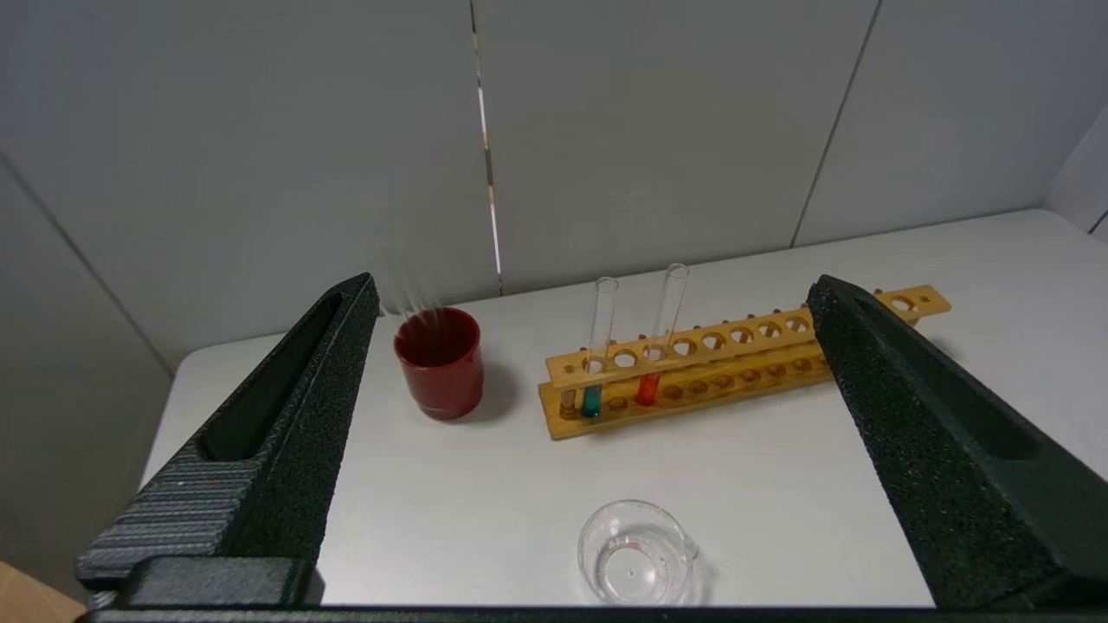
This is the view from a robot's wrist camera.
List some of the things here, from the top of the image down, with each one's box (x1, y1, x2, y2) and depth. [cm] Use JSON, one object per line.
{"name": "glass test tube", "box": [635, 263, 691, 406], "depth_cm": 45.0}
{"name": "wooden test tube rack", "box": [538, 286, 950, 440], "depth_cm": 57.9}
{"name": "red cup", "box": [394, 307, 484, 421], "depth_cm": 57.9}

